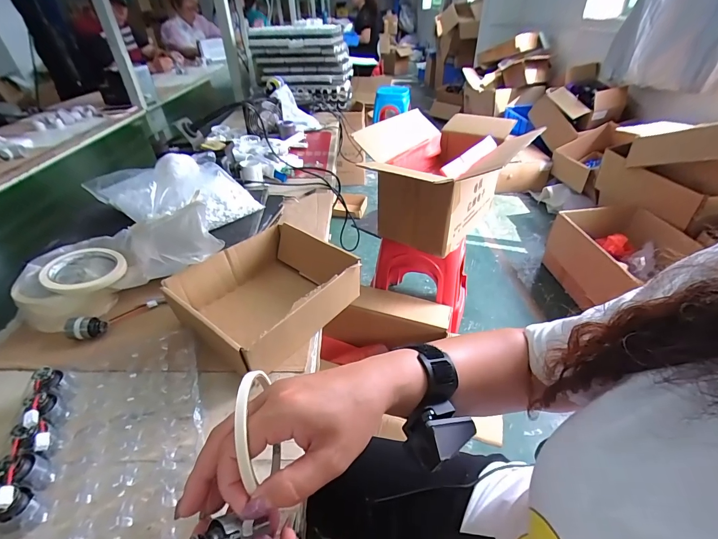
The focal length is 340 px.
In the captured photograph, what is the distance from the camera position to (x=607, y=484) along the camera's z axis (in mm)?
188

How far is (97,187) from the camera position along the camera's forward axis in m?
0.583

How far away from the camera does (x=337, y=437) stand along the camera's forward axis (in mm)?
214

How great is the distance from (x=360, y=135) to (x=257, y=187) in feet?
1.129

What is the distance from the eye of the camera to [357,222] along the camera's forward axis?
2096 millimetres

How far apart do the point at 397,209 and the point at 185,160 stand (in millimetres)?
535

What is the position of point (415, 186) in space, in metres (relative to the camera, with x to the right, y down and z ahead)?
(0.138, -0.200, 0.814)

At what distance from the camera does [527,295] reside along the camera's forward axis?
5.151ft

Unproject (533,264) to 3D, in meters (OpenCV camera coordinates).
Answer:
(0.882, -0.025, 1.702)

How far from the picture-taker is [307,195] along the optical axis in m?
0.804

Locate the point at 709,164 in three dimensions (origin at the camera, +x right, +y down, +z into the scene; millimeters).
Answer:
(1295, -388, 1243)

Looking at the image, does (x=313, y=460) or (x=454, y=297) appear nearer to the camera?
(x=313, y=460)

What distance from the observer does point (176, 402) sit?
1.245 ft

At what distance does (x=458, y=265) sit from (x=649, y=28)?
186.0cm

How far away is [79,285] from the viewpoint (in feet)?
1.469

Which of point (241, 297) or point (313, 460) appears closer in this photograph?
point (313, 460)

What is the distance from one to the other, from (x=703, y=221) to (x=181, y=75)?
8.959 ft

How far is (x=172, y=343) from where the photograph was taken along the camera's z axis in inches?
16.75

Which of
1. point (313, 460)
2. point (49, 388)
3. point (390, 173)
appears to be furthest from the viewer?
point (390, 173)

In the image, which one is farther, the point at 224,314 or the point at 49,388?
the point at 224,314

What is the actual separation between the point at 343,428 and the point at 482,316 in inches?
53.72

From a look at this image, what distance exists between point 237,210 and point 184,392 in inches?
12.84

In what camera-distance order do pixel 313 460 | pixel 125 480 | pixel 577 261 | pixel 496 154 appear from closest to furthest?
pixel 313 460, pixel 125 480, pixel 496 154, pixel 577 261
